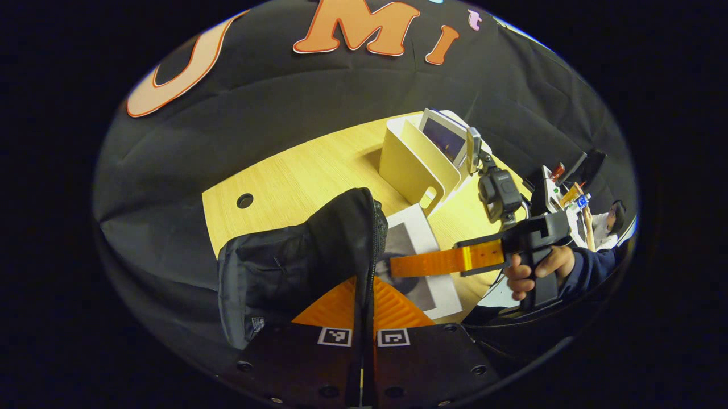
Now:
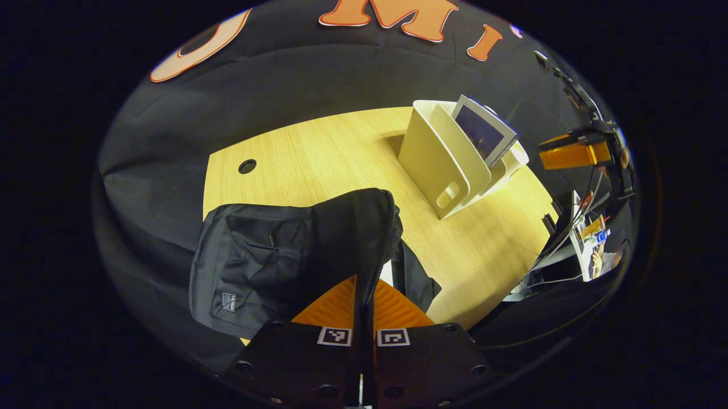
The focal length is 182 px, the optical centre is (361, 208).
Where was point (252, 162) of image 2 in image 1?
[249, 196]
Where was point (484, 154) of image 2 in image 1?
[451, 157]
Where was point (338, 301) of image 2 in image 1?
on the gripper
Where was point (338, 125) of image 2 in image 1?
[319, 149]
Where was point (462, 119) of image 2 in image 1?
[429, 130]
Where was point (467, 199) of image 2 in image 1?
[444, 197]
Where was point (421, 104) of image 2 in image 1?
[392, 123]
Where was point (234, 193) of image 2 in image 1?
[239, 227]
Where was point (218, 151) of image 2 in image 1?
[209, 188]
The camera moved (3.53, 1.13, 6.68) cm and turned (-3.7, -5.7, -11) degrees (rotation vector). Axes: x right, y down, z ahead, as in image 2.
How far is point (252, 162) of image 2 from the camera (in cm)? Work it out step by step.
In image 1: (249, 196)
Lens distortion: too large to triangulate
Estimated depth ≈ 45.1 cm
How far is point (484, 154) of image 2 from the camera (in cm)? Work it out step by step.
In image 1: (451, 157)
Lens distortion: too large to triangulate
Estimated depth ≈ 32.9 cm
